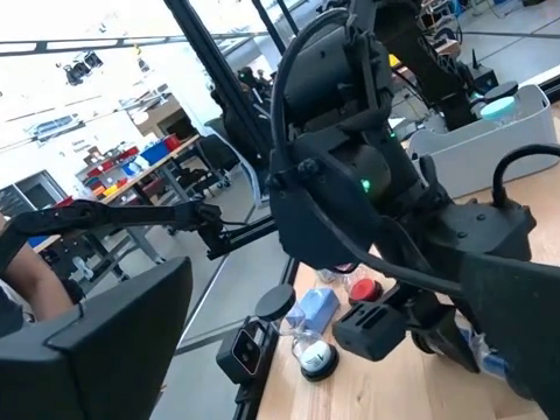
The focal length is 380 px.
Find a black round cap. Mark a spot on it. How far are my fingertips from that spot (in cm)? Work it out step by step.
Where the fingertips would meet: at (332, 273), depth ≈ 10.9 cm
Black round cap: at (275, 303), depth ≈ 38.1 cm
Forward = object depth - fingertip depth = 38.1 - 10.9 = 27.2 cm
Right of the fingertips ≈ -3.0 cm
Down from the fingertips ≈ 7.7 cm
Straight-line distance = √(forward² + right² + down²) = √(27.2² + (-3.0)² + 7.7²) = 28.4 cm
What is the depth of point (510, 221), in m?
0.229
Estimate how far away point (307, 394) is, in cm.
39.1
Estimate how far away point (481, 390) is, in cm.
29.6
